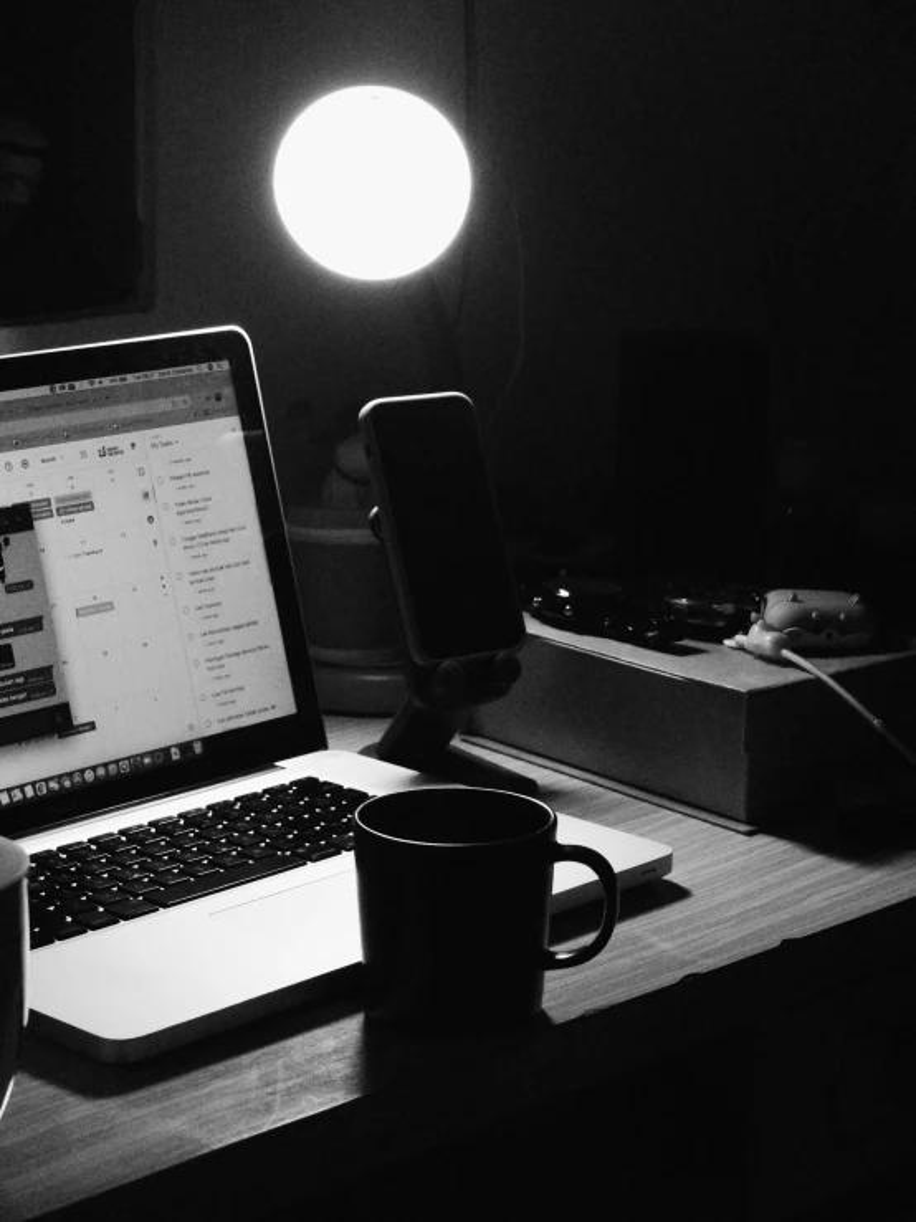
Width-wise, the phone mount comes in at 0.1m.
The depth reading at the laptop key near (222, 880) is 1.3m.
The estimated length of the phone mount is 0.2m.
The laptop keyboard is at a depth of 1.3m.
